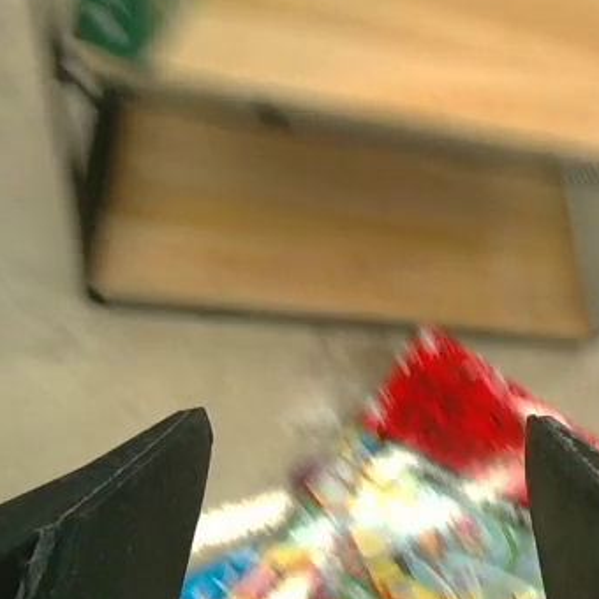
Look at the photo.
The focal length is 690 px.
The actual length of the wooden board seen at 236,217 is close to 11.3 inches.
